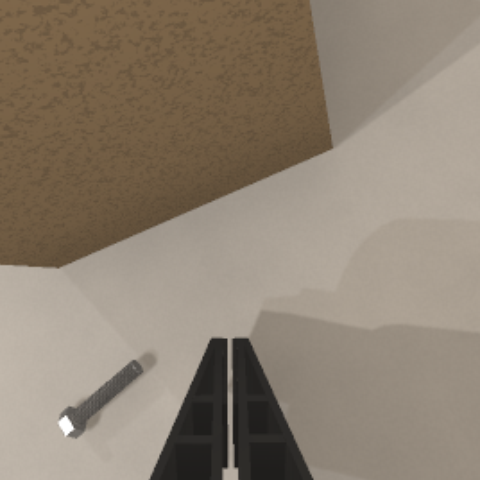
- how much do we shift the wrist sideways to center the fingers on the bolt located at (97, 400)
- left by 1.2 inches
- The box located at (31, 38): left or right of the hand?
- left
